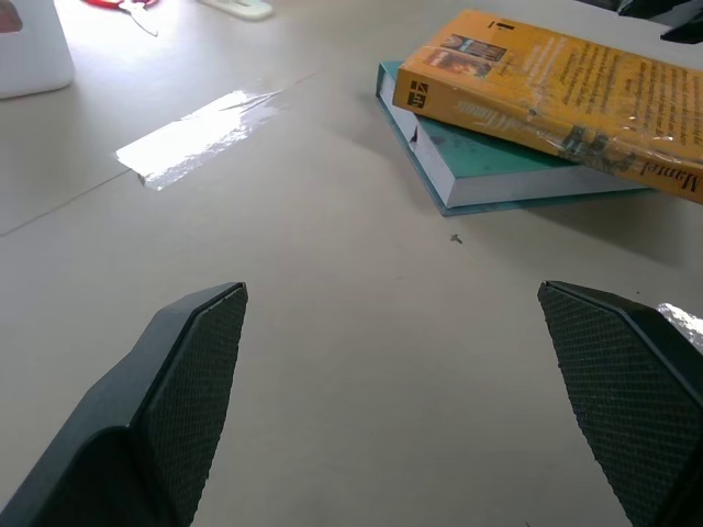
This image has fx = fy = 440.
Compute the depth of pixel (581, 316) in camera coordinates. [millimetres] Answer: The camera is 86 mm from pixel (581, 316).
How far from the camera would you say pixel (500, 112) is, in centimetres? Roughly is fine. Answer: I'd estimate 27 cm.
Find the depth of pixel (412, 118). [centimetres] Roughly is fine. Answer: Roughly 31 cm.
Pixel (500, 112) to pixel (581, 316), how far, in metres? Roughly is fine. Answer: Around 0.22 m.
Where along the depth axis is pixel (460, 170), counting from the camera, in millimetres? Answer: It's about 268 mm away.
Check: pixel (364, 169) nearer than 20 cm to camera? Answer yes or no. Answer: no
